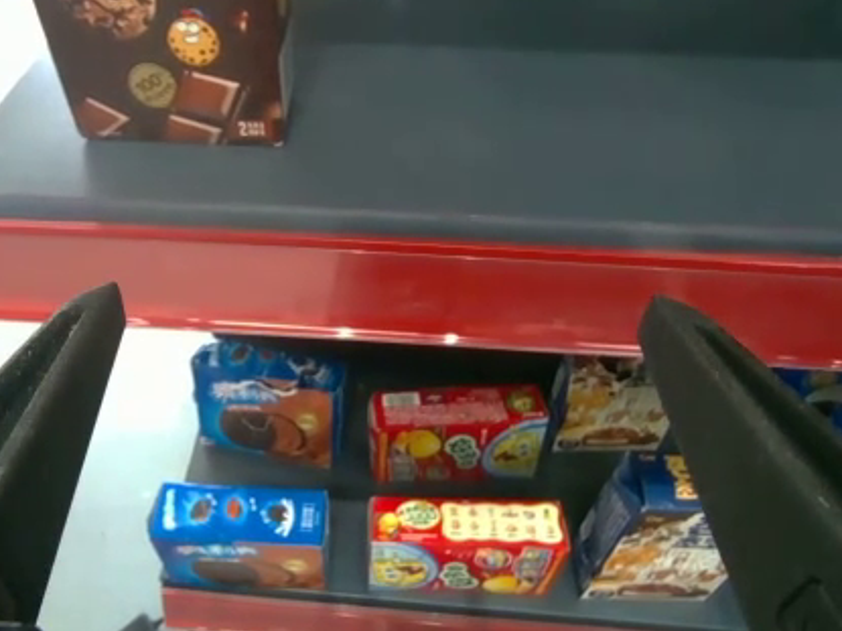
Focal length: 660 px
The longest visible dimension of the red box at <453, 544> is 14.5 centimetres.
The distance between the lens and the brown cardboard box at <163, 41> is 24.3 centimetres.
